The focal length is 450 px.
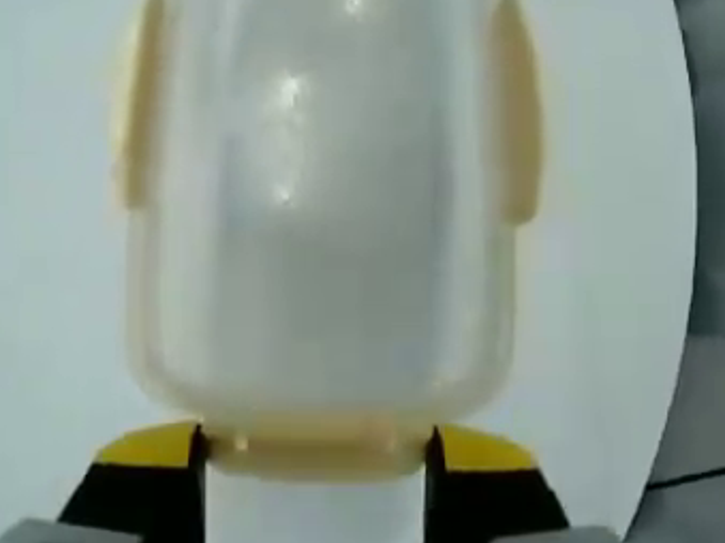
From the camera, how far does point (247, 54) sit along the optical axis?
0.15 m

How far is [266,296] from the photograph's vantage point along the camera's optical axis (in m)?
0.16

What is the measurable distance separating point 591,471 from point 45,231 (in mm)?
355

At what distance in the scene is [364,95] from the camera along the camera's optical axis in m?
0.16

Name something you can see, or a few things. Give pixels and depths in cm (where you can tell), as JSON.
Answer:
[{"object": "pale yellow latch", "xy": [135, 97]}, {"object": "clear plastic food container", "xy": [321, 146]}, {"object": "end latch", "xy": [317, 443], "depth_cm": 11.5}]

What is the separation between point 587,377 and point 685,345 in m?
0.09

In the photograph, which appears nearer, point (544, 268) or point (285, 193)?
point (285, 193)

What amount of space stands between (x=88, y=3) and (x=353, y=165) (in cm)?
21.1

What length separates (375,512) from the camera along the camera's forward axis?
22.9cm

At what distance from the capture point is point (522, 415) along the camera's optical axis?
9.00 inches

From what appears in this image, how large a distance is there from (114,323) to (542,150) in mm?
248

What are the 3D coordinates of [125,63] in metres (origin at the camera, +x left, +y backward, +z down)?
(0.133, -0.208, -0.115)

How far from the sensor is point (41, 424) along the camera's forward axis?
0.721 feet

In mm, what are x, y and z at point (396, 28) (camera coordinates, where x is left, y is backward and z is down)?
(-15, -160, -95)

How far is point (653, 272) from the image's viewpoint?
8.94 inches

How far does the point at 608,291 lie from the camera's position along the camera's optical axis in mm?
226

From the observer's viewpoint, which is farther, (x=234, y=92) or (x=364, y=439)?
(x=234, y=92)

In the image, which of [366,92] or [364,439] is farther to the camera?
[366,92]
